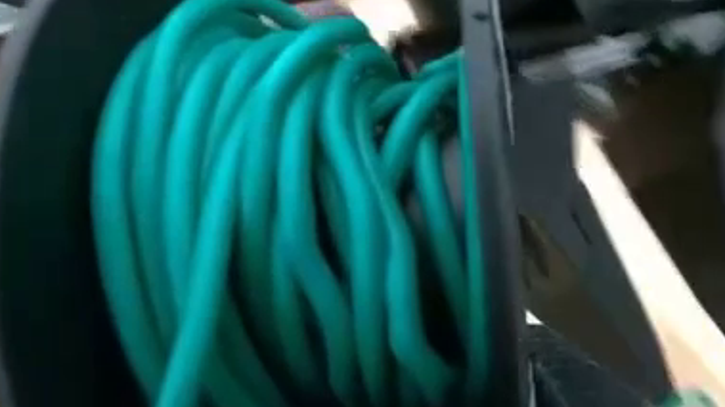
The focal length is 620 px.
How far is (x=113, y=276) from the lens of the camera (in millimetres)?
82

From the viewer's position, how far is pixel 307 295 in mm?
80

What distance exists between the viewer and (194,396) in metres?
0.076

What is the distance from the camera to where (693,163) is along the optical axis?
0.477 ft

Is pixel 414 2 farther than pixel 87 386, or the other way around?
pixel 414 2

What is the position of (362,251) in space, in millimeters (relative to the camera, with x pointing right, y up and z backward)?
(0, -6, -78)

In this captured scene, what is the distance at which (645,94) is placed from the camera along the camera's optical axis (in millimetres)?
158

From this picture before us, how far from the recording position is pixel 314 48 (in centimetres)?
8.9

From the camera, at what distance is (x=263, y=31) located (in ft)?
0.337

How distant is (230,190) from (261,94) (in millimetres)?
13

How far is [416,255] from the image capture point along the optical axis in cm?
8.0

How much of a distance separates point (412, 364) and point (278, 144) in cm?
3.3

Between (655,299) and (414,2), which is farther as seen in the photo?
(655,299)

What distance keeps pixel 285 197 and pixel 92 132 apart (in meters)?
0.028

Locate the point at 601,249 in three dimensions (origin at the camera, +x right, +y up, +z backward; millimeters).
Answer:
(50, -9, -123)

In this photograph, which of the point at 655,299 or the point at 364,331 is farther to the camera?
the point at 655,299

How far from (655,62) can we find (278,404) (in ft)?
0.417
